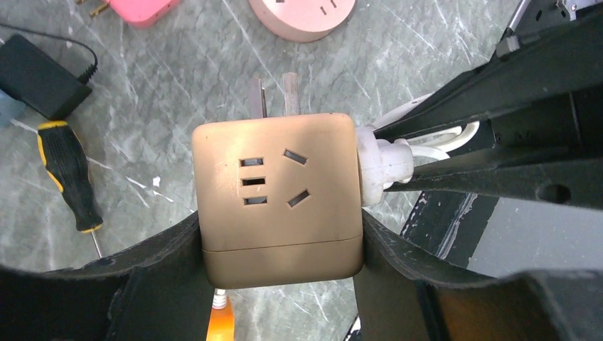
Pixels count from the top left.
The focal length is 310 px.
### If the image were flipped top to bottom before planning, on which side, left or right, would the black adapter appear?
left

### A mislabeled point sits on the black adapter although it was supposed to mark the tan cube socket. Is the mistake an offset to the right or left?
left

### If this scene were split into depth-ordered layers for compositing, would the layer for the tan cube socket sit above the layer for the black adapter?
yes

### Suppose someone insists the black adapter is not farther from the camera than the tan cube socket. Are they right or wrong?
wrong

### Printing this photo line by line beginning at the top, would the black adapter start printing earlier than the tan cube socket?
yes

